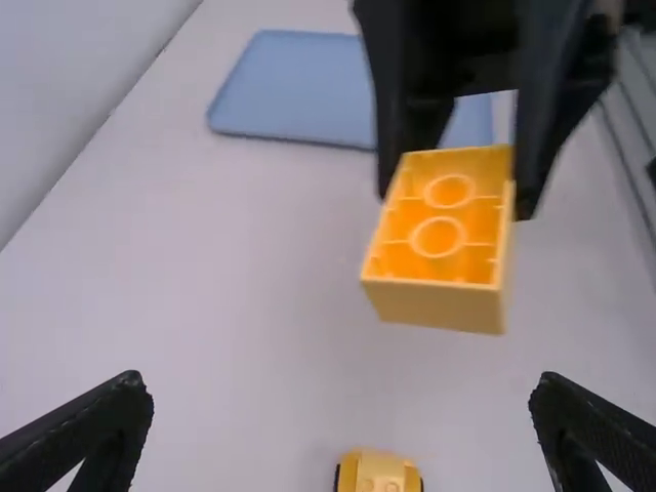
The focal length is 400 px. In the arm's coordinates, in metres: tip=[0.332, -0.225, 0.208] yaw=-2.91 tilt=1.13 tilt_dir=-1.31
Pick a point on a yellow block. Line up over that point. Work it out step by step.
Yellow block: at (436, 261)
Where the gripper would land: below the picture
Gap right in the picture ≈ 0.024 m
Gap up in the picture ≈ 0.024 m
Picture right, in the arm's axes = (cos(yaw), sin(yaw)) = (cos(-2.91), sin(-2.91)) = (-0.973, -0.230)
Picture up, in the arm's axes = (-sin(yaw), cos(yaw)) = (0.230, -0.973)
Move = gap right × picture right + gap up × picture up = 0.024 × (-0.973, -0.230) + 0.024 × (0.230, -0.973) = (-0.018, -0.029) m
Target = tip + move = (0.332, -0.225) + (-0.018, -0.029) = (0.314, -0.254) m
Length of the move = √((-0.018)² + (-0.029)²) = 0.034 m
Lined up before moving (within 0.02 m)? 0.034 ≥ 0.02, so no
